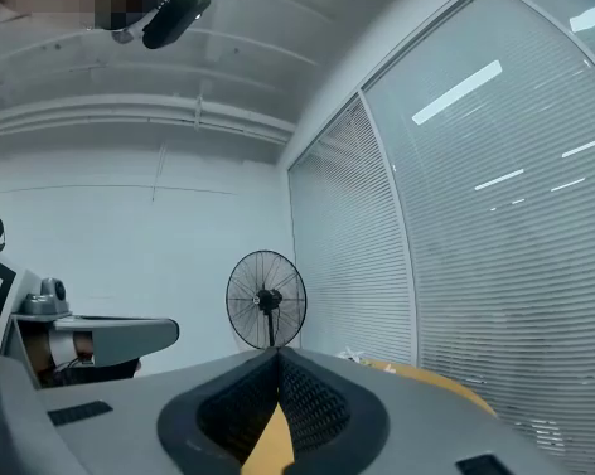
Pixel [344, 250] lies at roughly 1.24 m from the camera.
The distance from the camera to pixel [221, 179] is 1.92 m.
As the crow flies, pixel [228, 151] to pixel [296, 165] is 0.85 m.
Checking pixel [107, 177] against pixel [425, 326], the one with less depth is pixel [425, 326].
